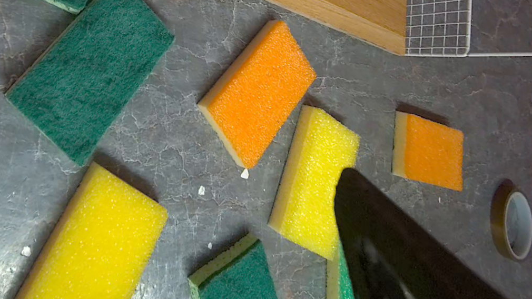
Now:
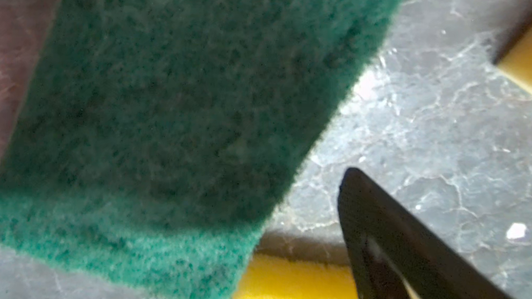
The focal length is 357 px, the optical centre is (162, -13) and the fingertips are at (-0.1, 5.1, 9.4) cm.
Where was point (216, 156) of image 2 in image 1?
[100, 92]
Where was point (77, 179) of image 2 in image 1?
[54, 85]
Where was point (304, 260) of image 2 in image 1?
[121, 178]
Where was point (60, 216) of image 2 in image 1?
[42, 97]
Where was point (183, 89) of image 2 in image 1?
[98, 63]
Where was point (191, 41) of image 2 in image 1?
[105, 49]
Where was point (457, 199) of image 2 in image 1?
[182, 164]
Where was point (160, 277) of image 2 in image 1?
[65, 139]
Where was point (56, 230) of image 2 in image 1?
[38, 103]
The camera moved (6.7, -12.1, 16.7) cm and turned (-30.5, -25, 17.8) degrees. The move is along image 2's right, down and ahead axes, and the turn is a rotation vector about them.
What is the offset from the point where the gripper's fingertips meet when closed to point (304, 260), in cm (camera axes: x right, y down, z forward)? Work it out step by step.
In image 1: (121, 178)
Lens distortion: small
Without the rotation = (121, 178) rotated by (30.5, 25, -17.8) degrees = (307, -44)
Disparity in y = -44 - 260 = -304 px
Pixels from centre = -44 - (-13) = -31 px
Depth = (focal length · move down - pixels from centre · move ahead) / disparity = (357 · (-12.1) - (-31) · 16.7) / (-304) = (-4319.7 - (-517.7)) / (-304) = -3802 / (-304) = 12.5 cm
Right of the camera ≈ 5.0 cm
Down from the camera ≈ 9.0 cm
Offset = (right, down, depth) - fingertips = (5.0, 9.0, 12.5) - (-0.1, 5.1, 9.4) = (5.1, 3.9, 3.1) cm
Between the fingers? no
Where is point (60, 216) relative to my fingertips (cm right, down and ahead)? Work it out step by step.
In image 1: (42, 97)
Lens distortion: small
Without the rotation = (42, 97) rotated by (30.5, 25, -17.8) degrees = (212, -93)
Disparity in y = -93 - 216 = -309 px
Pixels from centre = -93 - (-13) = -80 px
Depth = (focal length · move down - pixels from centre · move ahead) / disparity = (357 · (-12.1) - (-80) · 16.7) / (-309) = (-4319.7 - (-1336)) / (-309) = -2983.7 / (-309) = 9.7 cm
Right of the camera ≈ -2.8 cm
Down from the camera ≈ 5.8 cm
Offset = (right, down, depth) - fingertips = (-2.8, 5.8, 9.7) - (-0.1, 5.1, 9.4) = (-2.7, 0.7, 0.3) cm
Between the fingers? maybe
